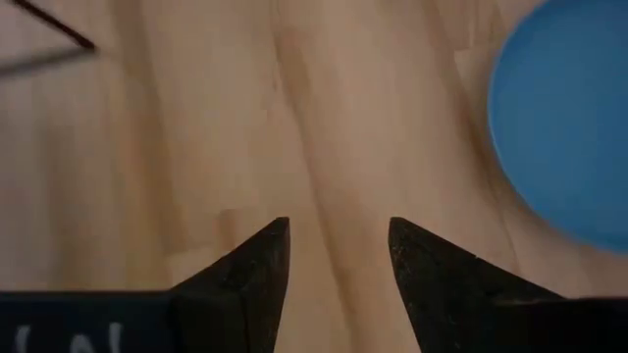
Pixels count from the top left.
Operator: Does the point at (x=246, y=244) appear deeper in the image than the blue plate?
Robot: no
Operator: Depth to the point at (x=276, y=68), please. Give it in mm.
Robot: Roughly 266 mm.
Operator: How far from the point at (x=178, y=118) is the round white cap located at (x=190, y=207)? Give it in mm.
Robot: The camera can't see the round white cap from here.
